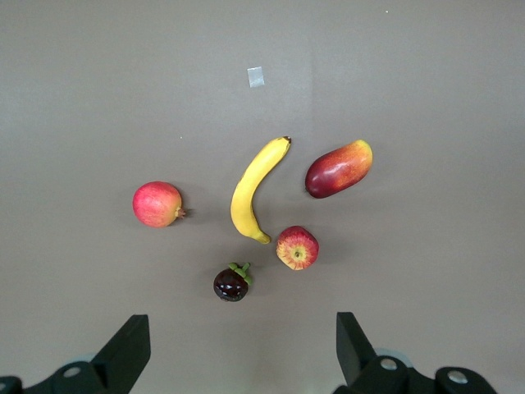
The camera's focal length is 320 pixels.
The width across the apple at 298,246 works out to 7 centimetres.
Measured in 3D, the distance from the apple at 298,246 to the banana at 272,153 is 16 centimetres.
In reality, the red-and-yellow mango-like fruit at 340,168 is 6 centimetres wide.
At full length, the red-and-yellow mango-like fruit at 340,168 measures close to 11 centimetres.
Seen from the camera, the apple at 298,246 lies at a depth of 52 centimetres.
